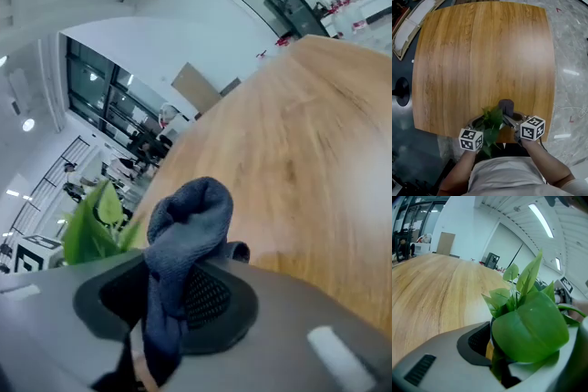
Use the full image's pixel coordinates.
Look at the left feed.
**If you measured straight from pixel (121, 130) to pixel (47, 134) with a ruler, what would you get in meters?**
4.19

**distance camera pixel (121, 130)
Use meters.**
4.48

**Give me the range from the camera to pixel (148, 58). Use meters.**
1.91

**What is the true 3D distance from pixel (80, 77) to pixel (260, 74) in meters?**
5.81

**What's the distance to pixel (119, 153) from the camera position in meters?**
5.47

